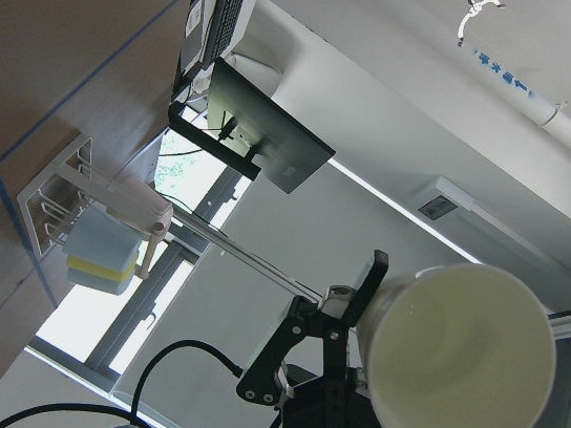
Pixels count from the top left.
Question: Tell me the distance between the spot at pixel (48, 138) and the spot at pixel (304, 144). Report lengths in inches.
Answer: 22.1 in

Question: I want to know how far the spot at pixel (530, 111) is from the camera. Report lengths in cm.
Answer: 241.7 cm

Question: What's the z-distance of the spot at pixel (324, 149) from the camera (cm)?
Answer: 103.7 cm

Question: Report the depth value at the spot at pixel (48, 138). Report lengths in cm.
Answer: 62.9 cm

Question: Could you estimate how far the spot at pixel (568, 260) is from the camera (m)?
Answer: 2.678 m

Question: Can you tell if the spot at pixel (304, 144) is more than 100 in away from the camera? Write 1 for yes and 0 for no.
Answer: 0

